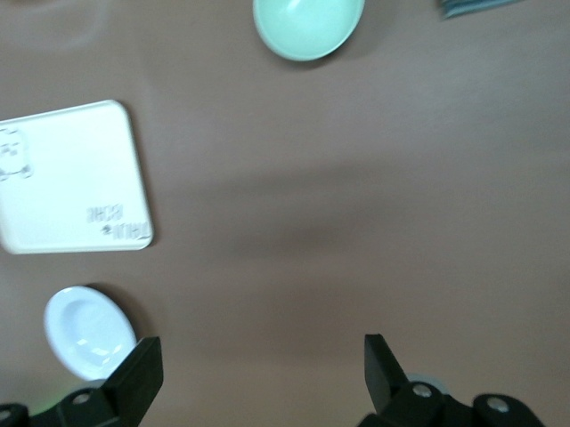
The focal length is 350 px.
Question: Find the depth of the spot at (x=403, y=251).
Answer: 512 mm.

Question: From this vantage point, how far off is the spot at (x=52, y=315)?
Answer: 717 mm.

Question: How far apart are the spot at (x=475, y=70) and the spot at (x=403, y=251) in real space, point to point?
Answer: 258 mm.

